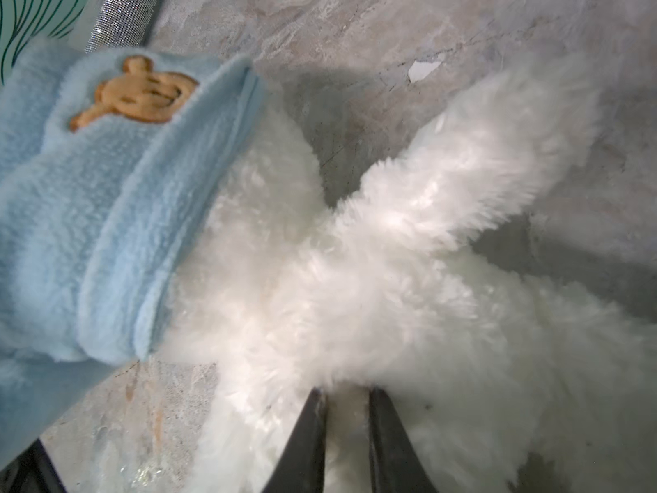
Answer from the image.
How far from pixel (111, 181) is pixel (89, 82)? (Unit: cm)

4.2

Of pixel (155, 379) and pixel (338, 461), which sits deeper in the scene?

pixel (155, 379)

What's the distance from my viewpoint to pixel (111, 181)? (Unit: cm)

9.0

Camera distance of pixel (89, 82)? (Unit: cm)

10.4

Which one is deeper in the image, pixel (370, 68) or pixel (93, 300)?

pixel (370, 68)

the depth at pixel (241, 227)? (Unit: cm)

9.6

